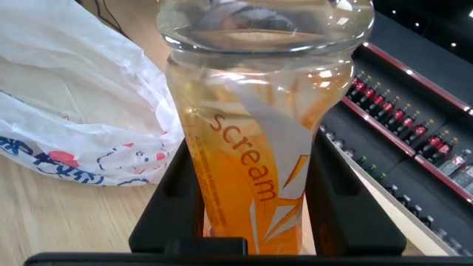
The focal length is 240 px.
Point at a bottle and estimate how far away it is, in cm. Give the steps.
Location: (416, 134)
Endpoints: (406, 142), (432, 120)
Apparent size = sqrt((432 - 406)**2 + (142 - 120)**2) = 34 px
Real size ~ 20.5 cm
Distance = focal length * real size / apparent size = 240 * 20.5 / 34 = 144.7 cm
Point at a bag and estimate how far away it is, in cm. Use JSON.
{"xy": [91, 129], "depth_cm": 22.3}
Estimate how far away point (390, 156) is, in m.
1.65
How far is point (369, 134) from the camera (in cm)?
173.3
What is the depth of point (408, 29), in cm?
162.1
